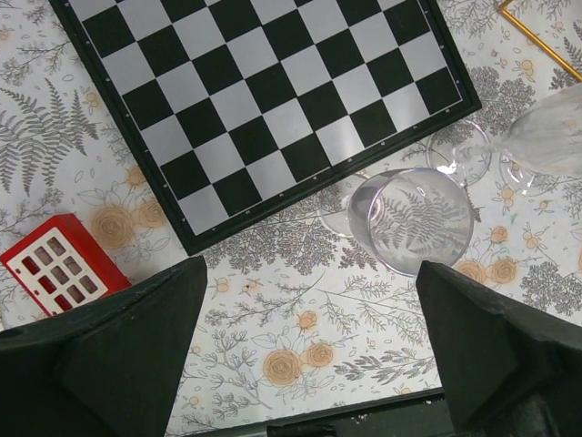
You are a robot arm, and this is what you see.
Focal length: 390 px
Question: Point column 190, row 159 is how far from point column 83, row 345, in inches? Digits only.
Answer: 12.0

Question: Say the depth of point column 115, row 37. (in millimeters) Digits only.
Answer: 359

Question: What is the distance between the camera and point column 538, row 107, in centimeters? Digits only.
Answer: 23.3

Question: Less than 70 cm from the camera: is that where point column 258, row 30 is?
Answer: Yep

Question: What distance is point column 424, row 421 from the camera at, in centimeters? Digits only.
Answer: 41.1

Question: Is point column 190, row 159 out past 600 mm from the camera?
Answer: Nope

